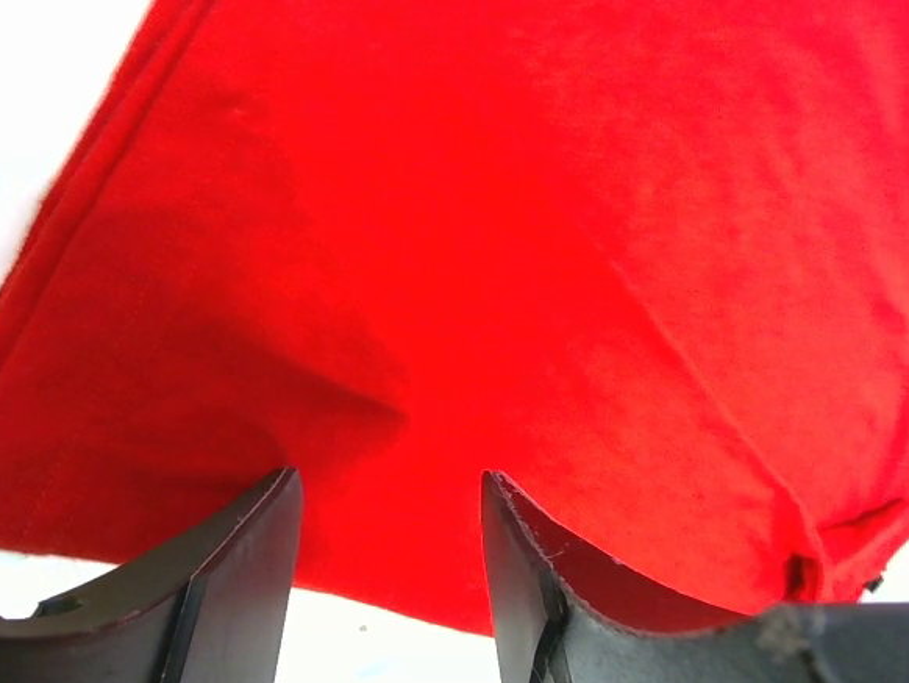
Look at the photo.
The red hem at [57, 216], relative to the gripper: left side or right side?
left
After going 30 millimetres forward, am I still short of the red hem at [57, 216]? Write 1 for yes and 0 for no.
0
